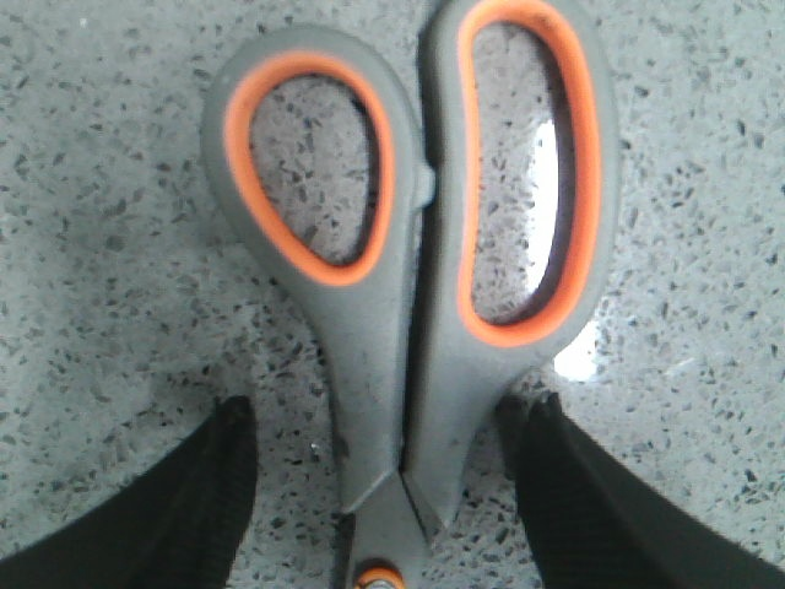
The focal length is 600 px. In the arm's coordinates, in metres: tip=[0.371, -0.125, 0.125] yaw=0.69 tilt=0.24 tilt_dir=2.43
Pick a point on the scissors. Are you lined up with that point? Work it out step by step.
Scissors: at (421, 368)
Spot straight below the gripper: (391, 438)
Offset right in the image ~ 0.005 m
Offset up in the image ~ 0.014 m
Image right, in the arm's axes = (cos(yaw), sin(yaw)) = (cos(0.69), sin(0.69)) = (0.771, 0.637)
Image up, in the arm's axes = (-sin(yaw), cos(yaw)) = (-0.637, 0.771)
Move = offset right * image right + offset up * image up = 0.005 * (0.771, 0.637) + 0.014 * (-0.637, 0.771) = (-0.005, 0.014) m
New position = tip + move = (0.371, -0.125) + (-0.005, 0.014) = (0.366, -0.111) m
Length of the move = sqrt((-0.005)**2 + 0.014**2) = 0.015 m
Lined up (within 0.02 m)? 0.015 < 0.02, so yes
